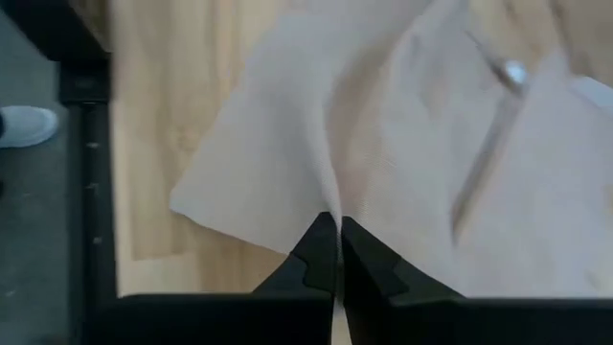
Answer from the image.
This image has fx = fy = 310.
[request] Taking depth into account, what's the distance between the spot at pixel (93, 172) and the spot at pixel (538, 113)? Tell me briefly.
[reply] Around 31.2 centimetres, point to point.
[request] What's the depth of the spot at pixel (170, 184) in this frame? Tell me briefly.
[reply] 16.2 centimetres.
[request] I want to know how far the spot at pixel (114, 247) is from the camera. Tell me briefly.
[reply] Somewhere near 14.8 centimetres.
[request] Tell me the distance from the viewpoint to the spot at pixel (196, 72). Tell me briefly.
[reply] The spot at pixel (196, 72) sits about 18.0 centimetres away.
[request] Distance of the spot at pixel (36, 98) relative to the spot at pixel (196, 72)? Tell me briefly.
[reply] Roughly 7.9 centimetres in a straight line.
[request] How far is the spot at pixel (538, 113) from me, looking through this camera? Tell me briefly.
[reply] 24.8 centimetres, roughly.
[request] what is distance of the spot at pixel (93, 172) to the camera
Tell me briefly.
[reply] Approximately 15.4 centimetres.
